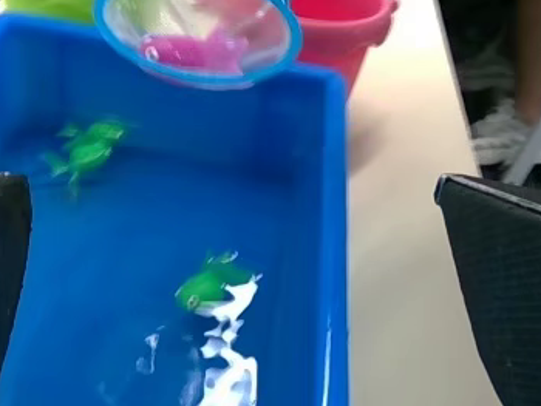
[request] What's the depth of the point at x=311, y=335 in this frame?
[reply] approx. 198 mm
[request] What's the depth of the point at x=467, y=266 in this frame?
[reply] approx. 95 mm
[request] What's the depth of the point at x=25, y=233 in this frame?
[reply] approx. 91 mm
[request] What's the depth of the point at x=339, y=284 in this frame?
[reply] approx. 208 mm
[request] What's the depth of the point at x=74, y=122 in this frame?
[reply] approx. 333 mm
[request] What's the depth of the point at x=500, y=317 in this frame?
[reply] approx. 85 mm
